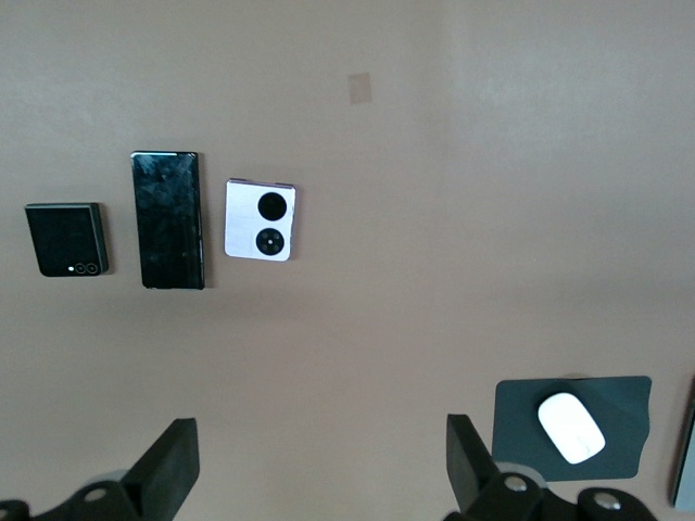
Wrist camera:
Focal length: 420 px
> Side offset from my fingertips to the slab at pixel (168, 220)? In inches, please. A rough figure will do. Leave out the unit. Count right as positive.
-8
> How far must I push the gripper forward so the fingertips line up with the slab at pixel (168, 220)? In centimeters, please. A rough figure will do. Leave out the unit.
32
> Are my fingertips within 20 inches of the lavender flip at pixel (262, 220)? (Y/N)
Y.
